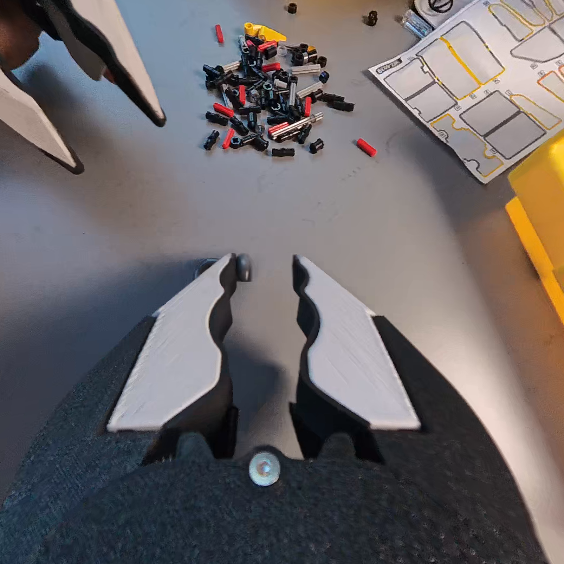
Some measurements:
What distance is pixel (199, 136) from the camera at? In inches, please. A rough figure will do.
about 8 in
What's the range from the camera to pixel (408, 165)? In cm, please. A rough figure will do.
about 21 cm
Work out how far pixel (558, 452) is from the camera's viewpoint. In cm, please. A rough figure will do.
about 16 cm
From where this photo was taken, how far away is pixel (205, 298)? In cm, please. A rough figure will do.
about 10 cm
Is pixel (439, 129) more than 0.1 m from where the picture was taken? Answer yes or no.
yes
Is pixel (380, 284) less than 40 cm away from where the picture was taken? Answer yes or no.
yes
